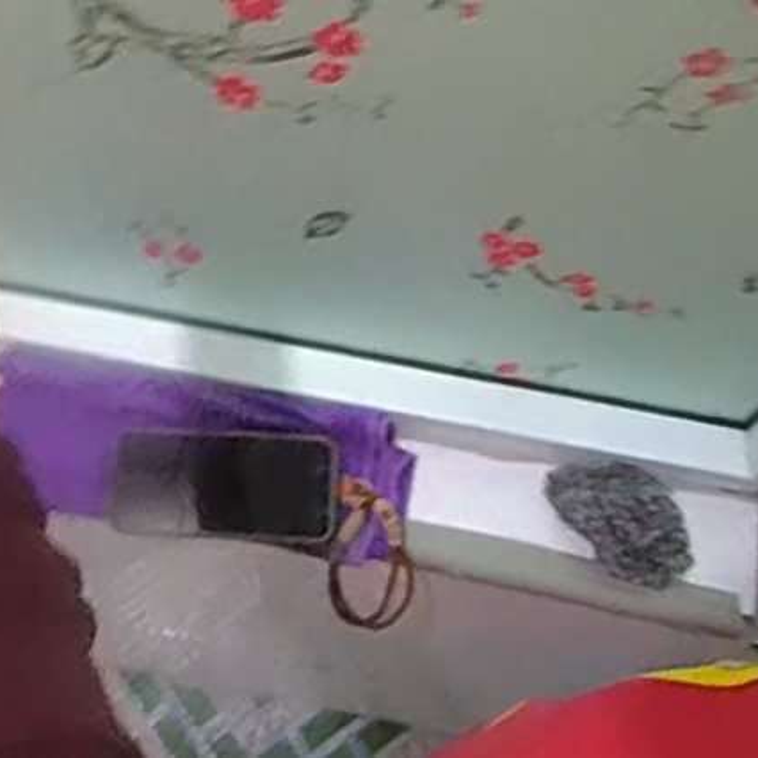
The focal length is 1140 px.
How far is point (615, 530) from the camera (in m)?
0.83
